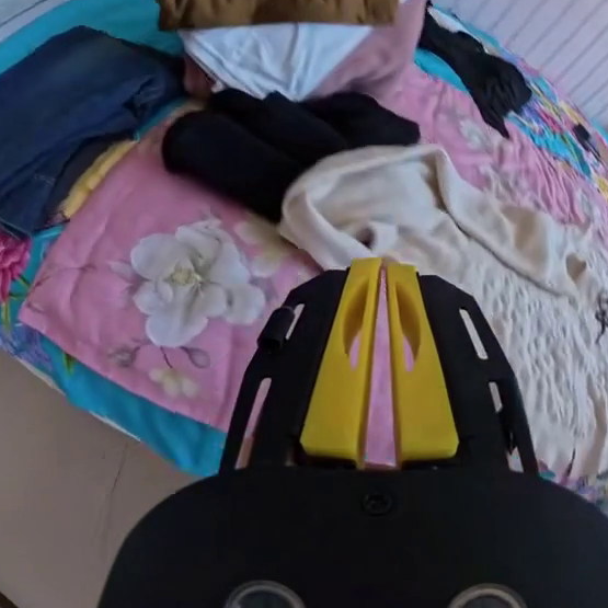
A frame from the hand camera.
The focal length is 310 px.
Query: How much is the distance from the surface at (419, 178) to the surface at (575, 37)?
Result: Approximately 189.3 centimetres.
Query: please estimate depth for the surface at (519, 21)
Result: Approximately 92.2 centimetres.
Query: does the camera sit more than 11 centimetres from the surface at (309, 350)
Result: no
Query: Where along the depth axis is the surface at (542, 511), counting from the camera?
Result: Its depth is about 3.9 centimetres.
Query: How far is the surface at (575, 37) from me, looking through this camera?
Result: 80.2 centimetres.
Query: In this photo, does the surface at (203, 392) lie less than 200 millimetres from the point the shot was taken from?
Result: no
